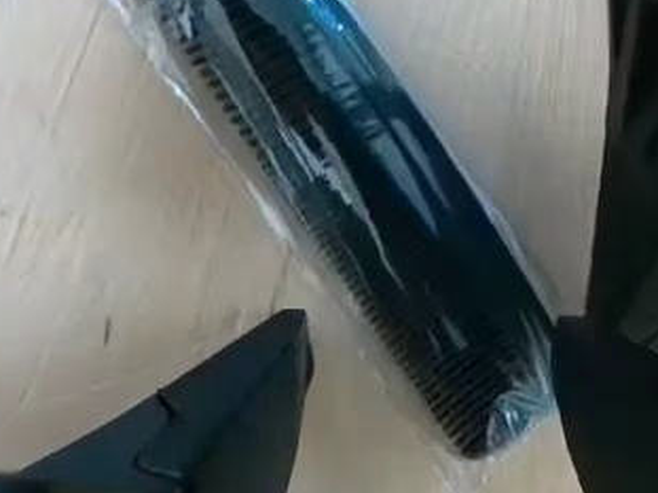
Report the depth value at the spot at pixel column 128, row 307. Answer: 10.3 cm
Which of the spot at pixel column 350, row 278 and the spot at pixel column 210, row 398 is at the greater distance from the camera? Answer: The spot at pixel column 350, row 278
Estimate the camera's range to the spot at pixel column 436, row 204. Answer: 11.4 cm
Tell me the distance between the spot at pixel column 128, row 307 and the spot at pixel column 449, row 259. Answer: 5.1 cm
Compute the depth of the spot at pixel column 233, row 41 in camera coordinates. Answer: 11.0 cm
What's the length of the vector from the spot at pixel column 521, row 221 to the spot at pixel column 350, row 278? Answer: 3.4 cm
